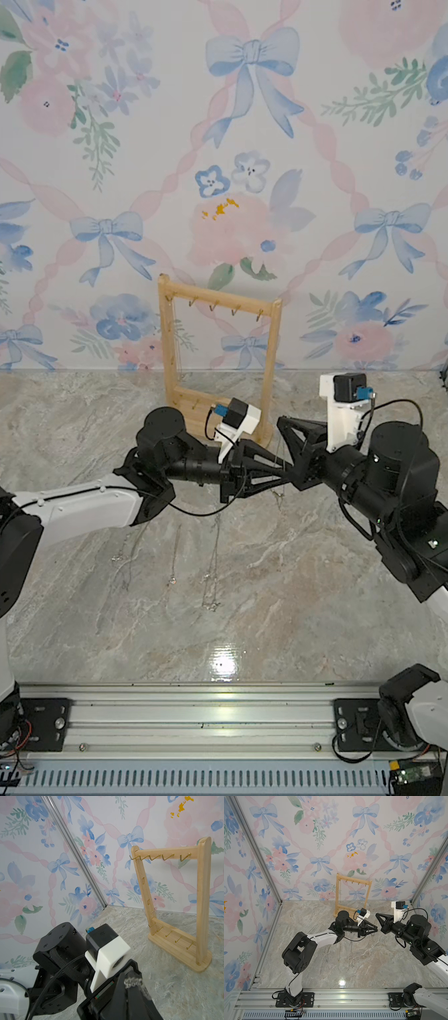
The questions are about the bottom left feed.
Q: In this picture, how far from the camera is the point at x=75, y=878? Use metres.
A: 0.857 metres
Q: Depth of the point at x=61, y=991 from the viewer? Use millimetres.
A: 238 millimetres
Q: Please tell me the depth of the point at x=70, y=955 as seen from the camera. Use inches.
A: 8.2 inches
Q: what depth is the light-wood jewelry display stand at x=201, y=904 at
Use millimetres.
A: 266 millimetres
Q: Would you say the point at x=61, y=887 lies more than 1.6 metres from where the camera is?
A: no
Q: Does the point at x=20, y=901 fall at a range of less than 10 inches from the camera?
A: no
